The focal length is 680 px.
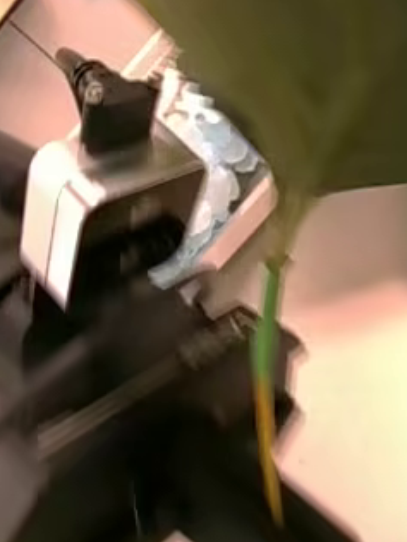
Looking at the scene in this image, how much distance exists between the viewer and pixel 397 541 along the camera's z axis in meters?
0.378

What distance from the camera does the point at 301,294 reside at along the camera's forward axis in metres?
0.538

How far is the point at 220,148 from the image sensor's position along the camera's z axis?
63.3 cm

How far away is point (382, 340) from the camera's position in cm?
45.6

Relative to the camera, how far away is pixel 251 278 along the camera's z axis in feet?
1.950

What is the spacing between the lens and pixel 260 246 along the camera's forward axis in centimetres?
60.8

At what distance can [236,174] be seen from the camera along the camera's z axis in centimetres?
64.4
